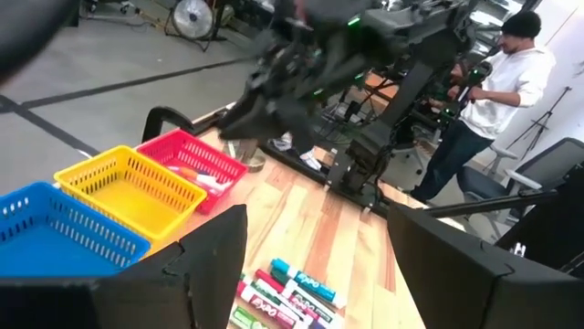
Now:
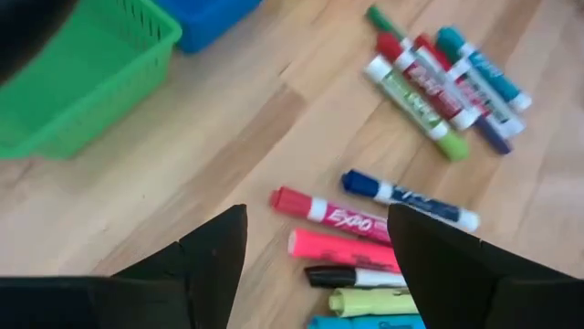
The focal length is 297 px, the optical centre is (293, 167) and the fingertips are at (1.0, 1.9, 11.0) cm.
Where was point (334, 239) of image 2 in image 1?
out of view
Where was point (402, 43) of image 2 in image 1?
[244, 280]
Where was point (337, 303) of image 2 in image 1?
out of view
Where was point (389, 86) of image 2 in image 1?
[237, 319]
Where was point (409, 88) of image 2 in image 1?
[253, 316]
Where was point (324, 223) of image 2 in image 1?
out of view
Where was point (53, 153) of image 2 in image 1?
out of view
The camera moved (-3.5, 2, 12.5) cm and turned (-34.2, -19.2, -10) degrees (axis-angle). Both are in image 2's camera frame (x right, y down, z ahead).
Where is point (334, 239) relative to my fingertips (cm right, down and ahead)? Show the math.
Same point in image 1: out of view, so can't triangulate
Estimated depth ≈ 20.7 cm
Right of the camera = (x - centre x) * depth / focal length = (334 - 293) * 20.7 / 297 = 2.9 cm
Down from the camera = (y - centre y) * depth / focal length = (239 - 167) * 20.7 / 297 = 5.0 cm
Offset = (right, down, depth) - fingertips = (2.9, 5.0, 20.7) - (1.0, 1.9, 11.0) = (1.9, 3.1, 9.7) cm
Between the fingers? no
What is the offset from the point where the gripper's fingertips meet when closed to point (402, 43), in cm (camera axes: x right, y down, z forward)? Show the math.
Same point in image 1: (244, 280)
Lens distortion: small
With the camera's turn undone = (244, 280) rotated by (34.2, 19.2, 10) degrees = (344, 95)
Parallax in x = 344 - 402 = -58 px
Pixels from centre = 344 - 293 = 51 px
Depth = (focal length * move right - pixels from centre * move ahead) / parallax = (297 * (-3.5) - 51 * 12.5) / (-58) = (-1039.5 - 637.5) / (-58) = -1677 / (-58) = 28.9 cm
Right of the camera ≈ 10.8 cm
Down from the camera ≈ -12.2 cm
Offset = (right, down, depth) - fingertips = (10.8, -12.2, 28.9) - (1.0, 1.9, 11.0) = (9.8, -14.1, 17.9) cm
Between the fingers? no
